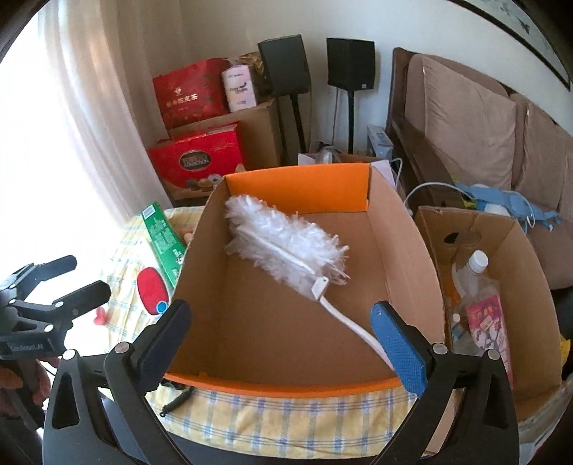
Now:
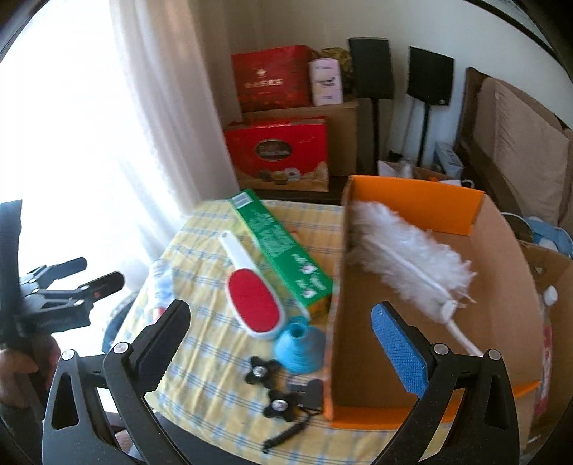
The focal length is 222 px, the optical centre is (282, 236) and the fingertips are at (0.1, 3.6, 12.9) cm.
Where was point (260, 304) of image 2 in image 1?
[155, 292]
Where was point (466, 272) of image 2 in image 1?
[333, 247]
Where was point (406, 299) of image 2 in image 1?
[279, 280]
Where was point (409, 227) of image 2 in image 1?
[270, 212]
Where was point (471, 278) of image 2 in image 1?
[340, 252]
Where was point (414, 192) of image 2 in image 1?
[293, 179]
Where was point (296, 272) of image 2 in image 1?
[174, 264]
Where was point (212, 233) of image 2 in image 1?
[135, 242]
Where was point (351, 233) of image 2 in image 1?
[229, 226]
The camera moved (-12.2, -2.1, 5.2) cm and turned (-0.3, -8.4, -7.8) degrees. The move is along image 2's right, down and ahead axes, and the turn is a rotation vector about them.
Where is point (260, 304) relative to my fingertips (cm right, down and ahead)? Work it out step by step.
In image 1: (155, 292)
Lens distortion: too large to triangulate
Depth by eye: about 24.0 cm
Right of the camera: about -2.4 cm
Down from the camera: about 7.5 cm
Offset = (right, down, depth) - fingertips = (-2.4, 7.5, 24.0) - (0.1, 3.6, 12.9) = (-2.5, 3.9, 11.1) cm
Would closing now pinch that exact spot? no
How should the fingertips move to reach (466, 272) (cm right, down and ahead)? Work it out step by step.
In image 1: (333, 247)
Lens distortion: too large to triangulate
Depth by eye: about 18.7 cm
Right of the camera: about 21.1 cm
Down from the camera: about 4.1 cm
Offset = (right, down, depth) - fingertips = (21.1, 4.1, 18.7) - (0.1, 3.6, 12.9) = (21.0, 0.5, 5.8) cm
Would closing now pinch that exact spot? no
